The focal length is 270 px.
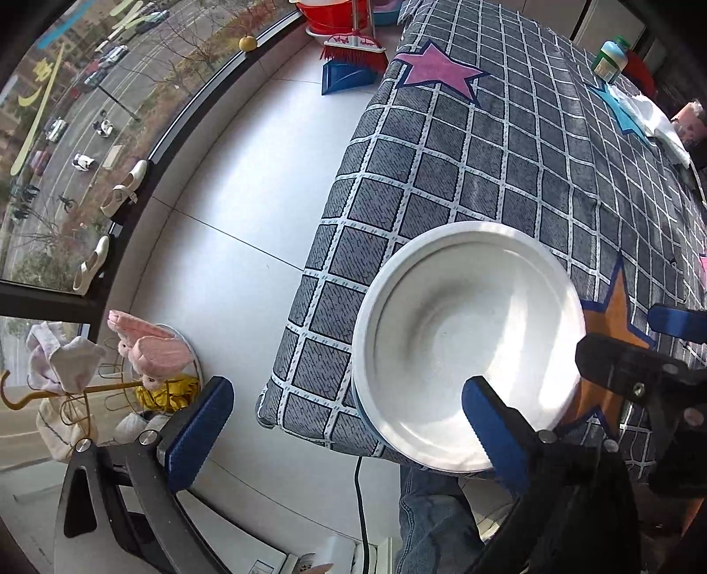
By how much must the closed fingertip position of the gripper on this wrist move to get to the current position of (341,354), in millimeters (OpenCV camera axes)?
(-6, 10, 86)

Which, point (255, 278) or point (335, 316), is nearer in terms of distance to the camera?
point (335, 316)

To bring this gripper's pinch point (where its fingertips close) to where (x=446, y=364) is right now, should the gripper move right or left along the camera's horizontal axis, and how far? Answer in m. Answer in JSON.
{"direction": "right", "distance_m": 0.069}

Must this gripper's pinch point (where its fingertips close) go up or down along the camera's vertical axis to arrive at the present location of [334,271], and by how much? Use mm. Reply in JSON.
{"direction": "up", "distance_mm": 58}

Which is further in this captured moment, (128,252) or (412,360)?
(128,252)

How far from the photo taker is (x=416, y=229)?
22.3cm

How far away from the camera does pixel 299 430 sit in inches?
8.62

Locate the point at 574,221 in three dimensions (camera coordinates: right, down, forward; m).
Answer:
(0.243, -0.084, 0.209)

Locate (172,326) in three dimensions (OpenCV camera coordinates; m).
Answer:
(-0.687, 0.106, 0.893)

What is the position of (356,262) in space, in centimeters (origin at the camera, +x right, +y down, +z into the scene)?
(0.6, -3.1, 22.4)

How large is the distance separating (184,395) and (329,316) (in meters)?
0.924

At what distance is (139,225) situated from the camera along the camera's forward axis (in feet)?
2.574

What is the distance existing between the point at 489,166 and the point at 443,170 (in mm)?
54

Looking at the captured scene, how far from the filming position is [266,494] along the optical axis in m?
0.826

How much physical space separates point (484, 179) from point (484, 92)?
146mm

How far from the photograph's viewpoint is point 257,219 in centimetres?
87.4

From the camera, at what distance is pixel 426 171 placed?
226 millimetres

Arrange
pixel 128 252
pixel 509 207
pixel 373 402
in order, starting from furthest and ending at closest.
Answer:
1. pixel 128 252
2. pixel 509 207
3. pixel 373 402

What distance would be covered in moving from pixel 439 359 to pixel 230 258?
2.834ft

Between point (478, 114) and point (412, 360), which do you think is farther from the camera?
point (478, 114)

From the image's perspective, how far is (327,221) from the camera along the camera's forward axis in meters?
0.237

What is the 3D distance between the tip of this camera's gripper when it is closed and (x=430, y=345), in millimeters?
77

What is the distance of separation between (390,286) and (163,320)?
42.16 inches

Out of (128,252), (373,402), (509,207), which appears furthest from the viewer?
(128,252)

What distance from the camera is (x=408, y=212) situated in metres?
0.224

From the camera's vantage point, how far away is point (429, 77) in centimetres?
23.3

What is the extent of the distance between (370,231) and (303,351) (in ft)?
0.378
